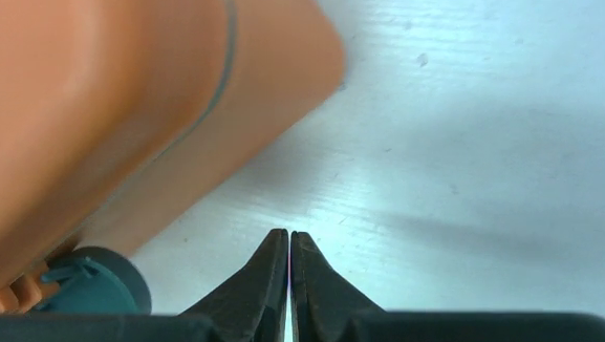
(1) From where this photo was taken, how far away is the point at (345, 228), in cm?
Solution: 22.5 centimeters.
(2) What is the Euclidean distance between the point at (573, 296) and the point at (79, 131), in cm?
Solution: 20.6 centimeters.
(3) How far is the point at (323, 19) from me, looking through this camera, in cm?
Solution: 19.8 centimeters.
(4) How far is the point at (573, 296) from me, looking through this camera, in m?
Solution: 0.197 meters.
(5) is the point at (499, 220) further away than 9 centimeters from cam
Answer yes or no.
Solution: Yes.
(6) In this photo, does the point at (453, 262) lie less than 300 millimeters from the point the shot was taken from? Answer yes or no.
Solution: Yes.
